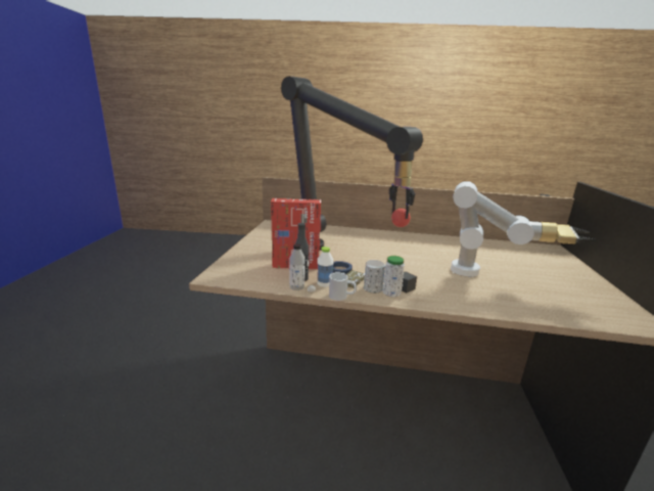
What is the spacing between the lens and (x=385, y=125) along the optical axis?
1.286 metres

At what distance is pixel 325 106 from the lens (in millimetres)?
1425

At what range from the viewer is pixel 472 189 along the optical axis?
1.368m

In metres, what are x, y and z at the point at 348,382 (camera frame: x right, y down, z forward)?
(0.138, 0.858, 2.194)

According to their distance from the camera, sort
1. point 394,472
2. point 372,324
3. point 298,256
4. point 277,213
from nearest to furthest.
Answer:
point 298,256 → point 277,213 → point 394,472 → point 372,324

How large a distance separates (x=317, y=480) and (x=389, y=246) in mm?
1151

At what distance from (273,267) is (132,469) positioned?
116.5cm

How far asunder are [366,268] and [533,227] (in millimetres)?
673

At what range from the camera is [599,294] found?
4.517 feet

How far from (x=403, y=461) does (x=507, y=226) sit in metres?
1.223

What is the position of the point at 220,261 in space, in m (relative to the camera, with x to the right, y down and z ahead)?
(-0.470, 0.070, 1.534)

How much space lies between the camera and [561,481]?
1.640 metres

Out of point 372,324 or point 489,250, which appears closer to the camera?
point 489,250

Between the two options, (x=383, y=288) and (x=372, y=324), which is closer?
(x=383, y=288)

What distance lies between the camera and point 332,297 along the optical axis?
1.254 metres

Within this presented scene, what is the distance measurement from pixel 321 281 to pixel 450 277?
1.814 ft

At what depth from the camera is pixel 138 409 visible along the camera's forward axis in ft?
6.345

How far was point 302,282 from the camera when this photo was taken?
1313 mm

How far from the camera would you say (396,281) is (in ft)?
4.141

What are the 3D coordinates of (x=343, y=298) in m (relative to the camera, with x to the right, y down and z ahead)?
(0.061, 0.190, 1.257)

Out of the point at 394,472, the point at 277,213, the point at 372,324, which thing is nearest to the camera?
the point at 277,213

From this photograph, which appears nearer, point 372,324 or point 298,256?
point 298,256

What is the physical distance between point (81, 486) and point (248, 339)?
1.208m
